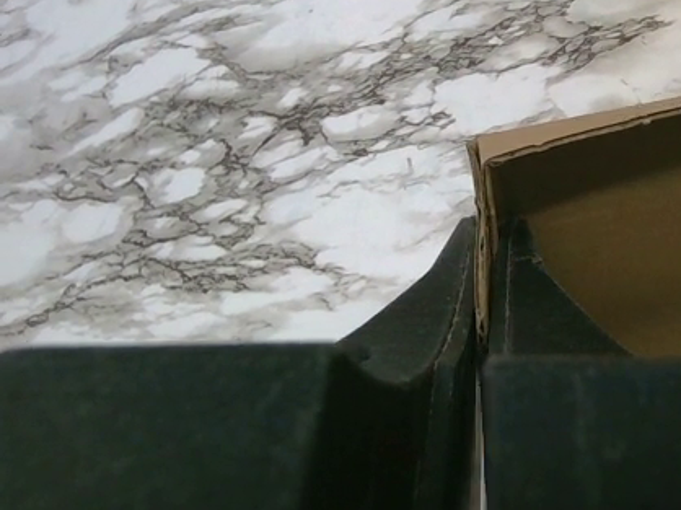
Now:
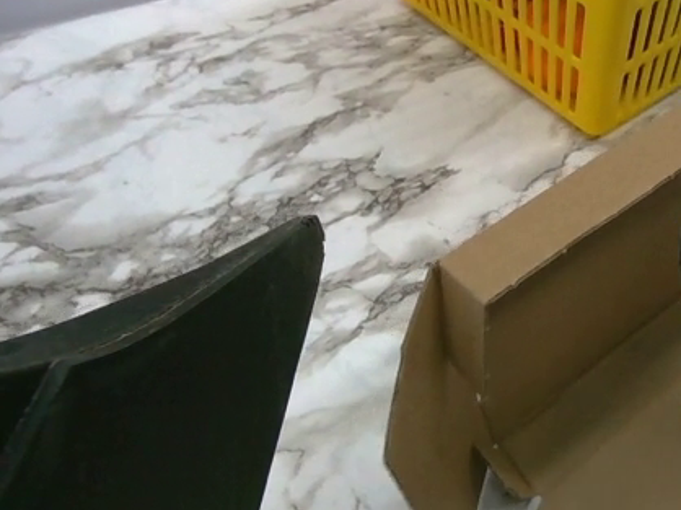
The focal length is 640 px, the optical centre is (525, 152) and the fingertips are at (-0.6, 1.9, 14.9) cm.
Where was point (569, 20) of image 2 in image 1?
out of view
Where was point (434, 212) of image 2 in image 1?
[630, 70]
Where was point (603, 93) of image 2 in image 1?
out of view
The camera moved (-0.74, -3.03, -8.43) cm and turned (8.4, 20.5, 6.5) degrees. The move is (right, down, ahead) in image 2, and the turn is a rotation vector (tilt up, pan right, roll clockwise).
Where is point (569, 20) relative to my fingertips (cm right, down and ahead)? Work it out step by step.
Same point in image 1: out of view, so can't triangulate
Depth ~ 38.4 cm
Right of the camera = (x - centre x) * depth / focal length = (569 - 525) * 38.4 / 640 = 2.6 cm
Down from the camera = (y - centre y) * depth / focal length = (20 - 152) * 38.4 / 640 = -7.9 cm
Offset = (right, down, depth) - fingertips = (2.6, -7.9, 38.4) - (-0.6, 1.9, 14.9) = (3.2, -9.8, 23.5) cm
Would the fingertips close on that exact spot? no
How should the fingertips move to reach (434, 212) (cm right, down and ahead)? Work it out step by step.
Same point in image 1: (630, 70)
Lens distortion: small
Corrected for the turn = (630, 70) rotated by (-8.4, -20.5, -6.5) degrees = (394, 167)
Parallax in y = 167 - 212 = -45 px
Pixels from centre = 167 - 152 = 15 px
Depth = (focal length * move down - pixels from centre * move ahead) / parallax = (640 * (-3.03) - 15 * (-8.43)) / (-45) = (-1939.2 - (-126.45)) / (-45) = -1812.75 / (-45) = 40.3 cm
Right of the camera = (x - centre x) * depth / focal length = (434 - 525) * 40.3 / 640 = -5.7 cm
Down from the camera = (y - centre y) * depth / focal length = (212 - 152) * 40.3 / 640 = 3.8 cm
Offset = (right, down, depth) - fingertips = (-5.7, 3.8, 40.3) - (-0.6, 1.9, 14.9) = (-5.1, 1.9, 25.4) cm
Would the fingertips close on that exact spot? no
